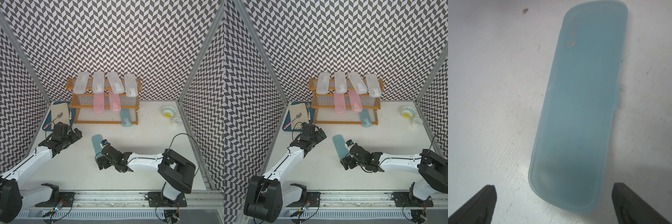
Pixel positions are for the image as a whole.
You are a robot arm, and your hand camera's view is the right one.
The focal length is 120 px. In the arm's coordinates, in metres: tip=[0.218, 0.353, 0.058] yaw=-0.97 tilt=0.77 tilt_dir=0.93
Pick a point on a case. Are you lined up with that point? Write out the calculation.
Case: at (580, 108)
Going straight down, the gripper lands at: (560, 178)
Error right in the image ≈ 0.025 m
Error up in the image ≈ 0.069 m
Image right, in the arm's axes = (cos(yaw), sin(yaw)) = (cos(-0.97), sin(-0.97)) = (0.565, -0.825)
Image up, in the arm's axes = (-sin(yaw), cos(yaw)) = (0.825, 0.565)
Move = error right × image right + error up × image up = 0.025 × (0.565, -0.825) + 0.069 × (0.825, 0.565) = (0.071, 0.018) m
New position = tip + move = (0.218, 0.353) + (0.071, 0.018) = (0.289, 0.371) m
Length of the move = √(0.071² + 0.018²) = 0.073 m
Lined up (within 0.02 m)? 0.073 ≥ 0.02, so no
